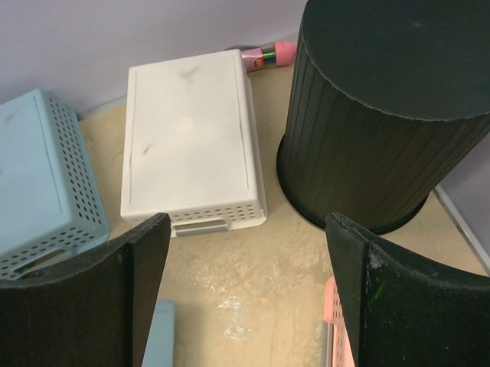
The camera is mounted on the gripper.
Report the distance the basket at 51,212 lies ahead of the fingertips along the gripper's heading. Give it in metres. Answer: Roughly 0.154 m.
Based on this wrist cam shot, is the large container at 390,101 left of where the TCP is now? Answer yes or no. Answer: No.
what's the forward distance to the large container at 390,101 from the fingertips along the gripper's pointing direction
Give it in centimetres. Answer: 9.8 cm from the fingertips.
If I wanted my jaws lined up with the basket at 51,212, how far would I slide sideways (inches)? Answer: Maybe 10.9 in to the left.
